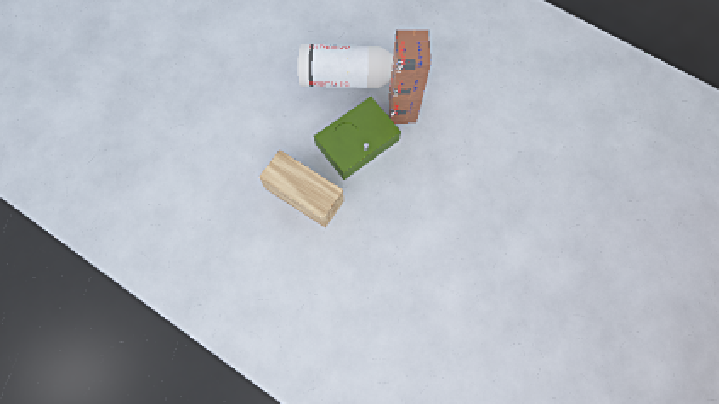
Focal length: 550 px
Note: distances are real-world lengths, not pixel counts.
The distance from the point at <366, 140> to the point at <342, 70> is 11.1 centimeters.
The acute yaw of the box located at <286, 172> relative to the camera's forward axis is 57°.
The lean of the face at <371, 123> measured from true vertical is 90°.
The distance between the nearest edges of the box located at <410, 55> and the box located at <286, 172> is 14.2 centimeters.
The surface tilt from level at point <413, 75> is 90°.
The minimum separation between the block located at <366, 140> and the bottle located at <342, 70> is 1.9 centimeters.
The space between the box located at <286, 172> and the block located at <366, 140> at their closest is 2.7 centimeters.
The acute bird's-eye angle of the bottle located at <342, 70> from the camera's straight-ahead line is 89°.
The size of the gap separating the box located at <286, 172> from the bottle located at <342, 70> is 11.9 centimeters.
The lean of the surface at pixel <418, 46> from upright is 90°.
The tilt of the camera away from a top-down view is 16°.
